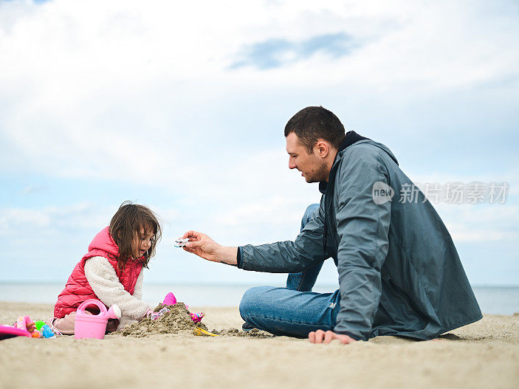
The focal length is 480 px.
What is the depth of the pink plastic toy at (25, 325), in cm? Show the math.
Edges: (16, 320), (41, 334)
Real size ≈ 22.2 cm
Size in the image = √((41 − 16)² + (334 − 320)²) = 29 px
Depth = focal length × real size ÷ size in the image = 480 × 22.2 ÷ 29 = 367.4 cm
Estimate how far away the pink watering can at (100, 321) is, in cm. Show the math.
Edges: (74, 318), (120, 317)
Real size ≈ 34.1 cm
Size in the image = √((120 − 74)² + (318 − 317)²) = 46 px
Depth = focal length × real size ÷ size in the image = 480 × 34.1 ÷ 46 = 355.8 cm
